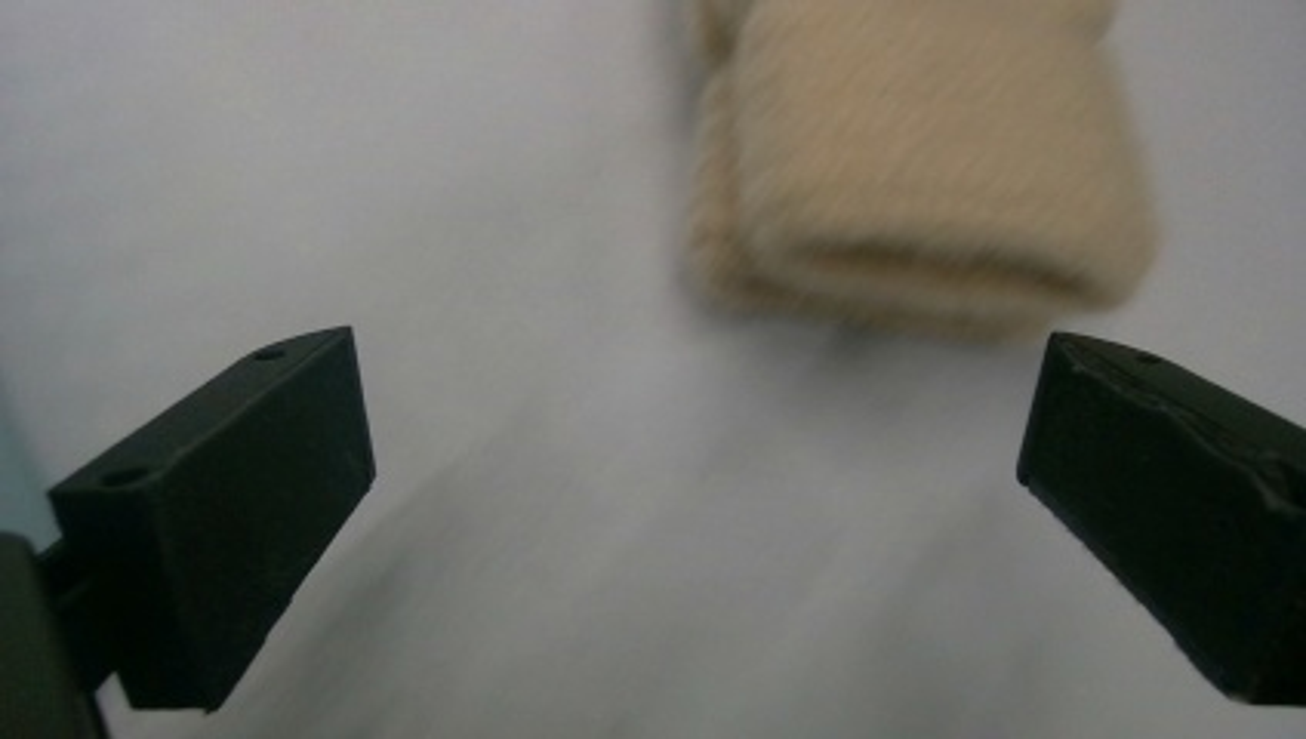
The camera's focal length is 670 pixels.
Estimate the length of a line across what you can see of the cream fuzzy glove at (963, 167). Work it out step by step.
Real size ≈ 8.0 cm
Edge pixels: (700, 167), (1138, 167)
Size in pixels = 1138 - 700 = 438 px
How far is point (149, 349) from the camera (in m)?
0.127
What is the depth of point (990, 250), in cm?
10.9
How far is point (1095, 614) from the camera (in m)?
0.119
